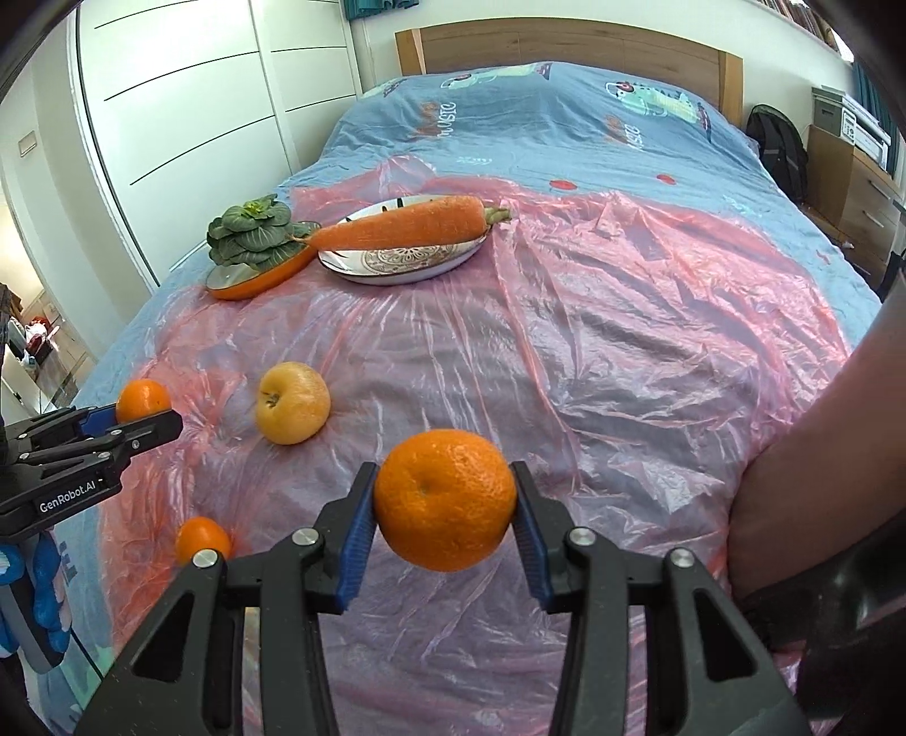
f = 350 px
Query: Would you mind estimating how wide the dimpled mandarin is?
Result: 0.042 m.
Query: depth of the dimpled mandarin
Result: 0.091 m.
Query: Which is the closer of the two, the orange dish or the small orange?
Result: The small orange.
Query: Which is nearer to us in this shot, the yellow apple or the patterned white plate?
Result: The yellow apple.
